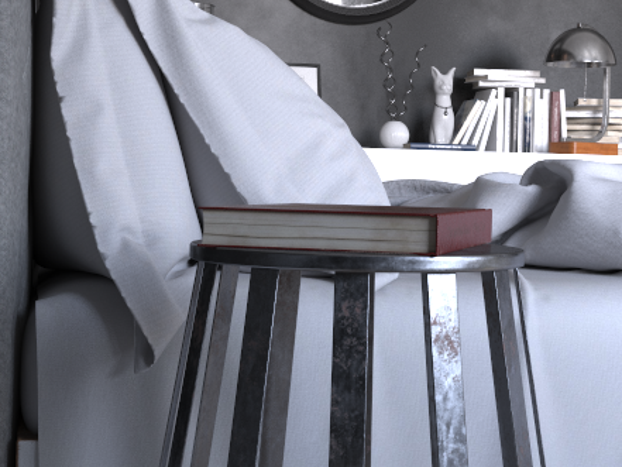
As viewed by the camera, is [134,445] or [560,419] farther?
[560,419]

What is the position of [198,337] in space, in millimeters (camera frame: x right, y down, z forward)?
(-128, 118, 1427)

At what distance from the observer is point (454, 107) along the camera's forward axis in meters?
6.01

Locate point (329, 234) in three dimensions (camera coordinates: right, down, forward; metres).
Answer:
(0.02, 0.00, 1.36)

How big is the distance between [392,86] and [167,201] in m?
3.75

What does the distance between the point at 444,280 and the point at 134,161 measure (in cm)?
77

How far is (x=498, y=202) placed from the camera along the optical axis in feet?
8.09

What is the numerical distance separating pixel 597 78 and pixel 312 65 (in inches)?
57.3

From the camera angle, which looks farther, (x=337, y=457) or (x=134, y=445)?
(x=134, y=445)

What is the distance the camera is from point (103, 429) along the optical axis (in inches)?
74.4

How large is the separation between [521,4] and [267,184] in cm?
425

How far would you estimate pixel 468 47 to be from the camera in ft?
19.7

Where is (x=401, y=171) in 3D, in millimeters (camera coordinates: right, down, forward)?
(384, -264, 5289)

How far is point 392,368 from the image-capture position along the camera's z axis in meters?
1.98

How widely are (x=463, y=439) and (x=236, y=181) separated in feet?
2.76

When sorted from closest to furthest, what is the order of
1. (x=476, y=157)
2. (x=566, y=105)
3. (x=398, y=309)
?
(x=398, y=309)
(x=476, y=157)
(x=566, y=105)

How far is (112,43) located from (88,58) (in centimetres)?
6

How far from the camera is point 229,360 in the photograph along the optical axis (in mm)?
1924

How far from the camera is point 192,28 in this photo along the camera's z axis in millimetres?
2059

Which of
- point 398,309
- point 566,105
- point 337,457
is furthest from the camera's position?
point 566,105

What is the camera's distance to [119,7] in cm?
203

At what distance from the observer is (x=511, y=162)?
5.39 meters

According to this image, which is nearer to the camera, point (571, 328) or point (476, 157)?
point (571, 328)
